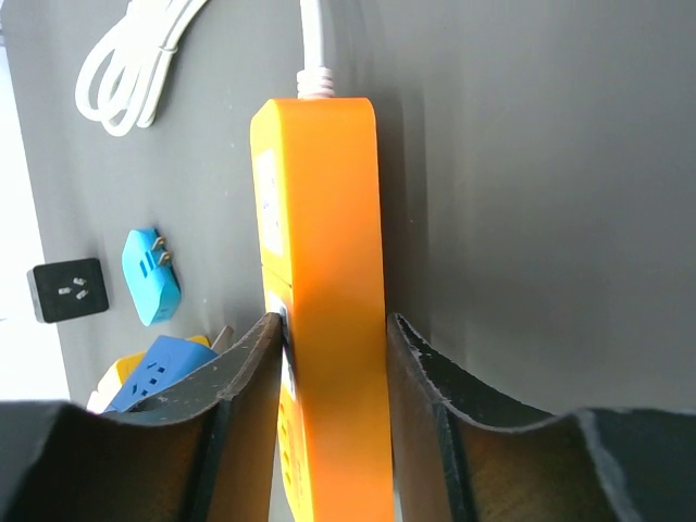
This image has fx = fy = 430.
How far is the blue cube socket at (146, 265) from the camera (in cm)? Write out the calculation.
True size ≈ 7.0 cm
Edge pixels: (137, 229), (162, 321)
Apparent size = sqrt((162 - 137)^2 + (321 - 229)^2) = 95 px
Depth = focal length * true size / apparent size = 430 * 7.0 / 95 = 31.7 cm
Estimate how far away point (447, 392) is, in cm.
8.2
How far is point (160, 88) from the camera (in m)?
0.267
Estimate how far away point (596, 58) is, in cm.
10.3
